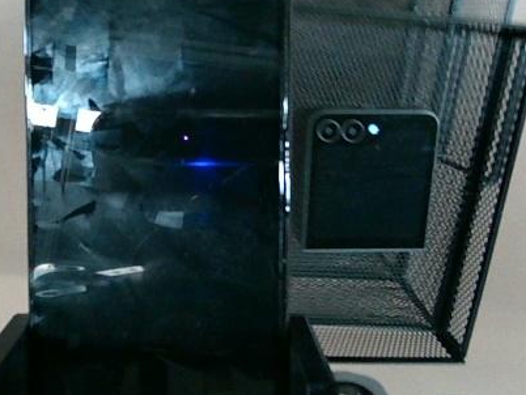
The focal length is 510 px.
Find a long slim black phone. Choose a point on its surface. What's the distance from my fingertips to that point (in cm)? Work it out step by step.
Where the fingertips would meet: at (164, 336), depth ~ 16.4 cm
Long slim black phone: at (156, 71), depth ~ 13.8 cm
Ahead = object depth - fingertip depth = 13.8 - 16.4 = -2.6 cm
Right of the fingertips ~ -0.1 cm
Down from the fingertips ~ -8.2 cm
Total distance = sqrt(ahead**2 + right**2 + down**2) = sqrt((-2.6)**2 + (-0.1)**2 + (-8.2)**2) = 8.6 cm
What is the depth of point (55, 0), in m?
0.137
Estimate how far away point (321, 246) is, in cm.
29.1
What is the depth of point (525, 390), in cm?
50.2
